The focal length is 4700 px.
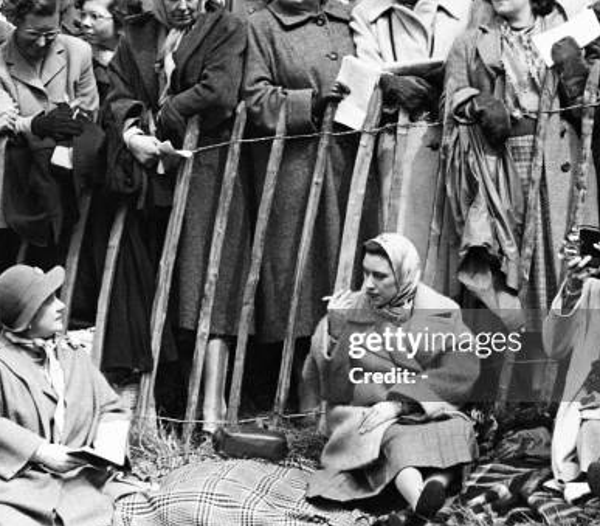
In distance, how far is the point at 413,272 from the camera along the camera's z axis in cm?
1727

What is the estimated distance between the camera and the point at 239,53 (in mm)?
18904

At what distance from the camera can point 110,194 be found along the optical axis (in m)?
19.2

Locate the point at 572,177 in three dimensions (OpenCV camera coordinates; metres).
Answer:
(1.05, -0.33, 18.06)

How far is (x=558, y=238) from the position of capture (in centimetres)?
1808

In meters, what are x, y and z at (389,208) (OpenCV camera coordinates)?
(0.35, -0.21, 18.39)

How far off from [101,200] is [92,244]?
0.65 ft

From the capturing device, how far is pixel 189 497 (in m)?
17.0

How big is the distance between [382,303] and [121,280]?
80.9 inches

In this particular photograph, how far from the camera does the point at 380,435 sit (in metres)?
16.9

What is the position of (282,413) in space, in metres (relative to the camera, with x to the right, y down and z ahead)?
(-0.07, 0.60, 18.61)

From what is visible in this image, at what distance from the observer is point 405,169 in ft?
60.5

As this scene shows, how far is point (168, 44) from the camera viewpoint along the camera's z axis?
19194 mm

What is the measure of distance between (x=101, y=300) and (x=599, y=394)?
2.94 m

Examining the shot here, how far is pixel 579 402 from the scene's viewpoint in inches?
660

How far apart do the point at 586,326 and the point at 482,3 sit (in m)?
2.05

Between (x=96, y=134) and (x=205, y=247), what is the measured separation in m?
0.64

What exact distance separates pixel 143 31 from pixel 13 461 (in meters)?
3.10
